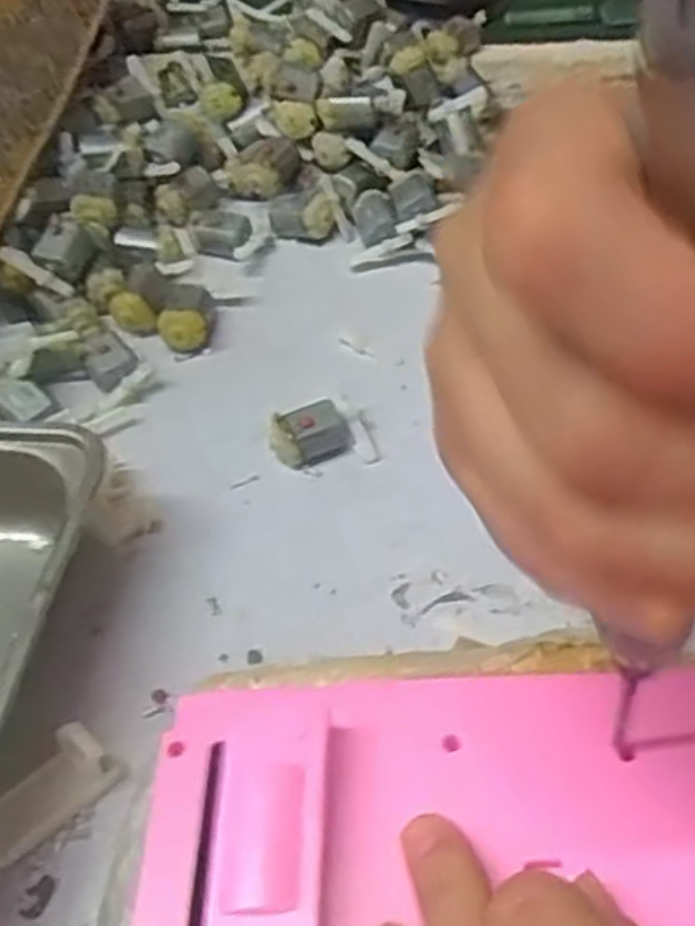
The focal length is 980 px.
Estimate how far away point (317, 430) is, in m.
0.368
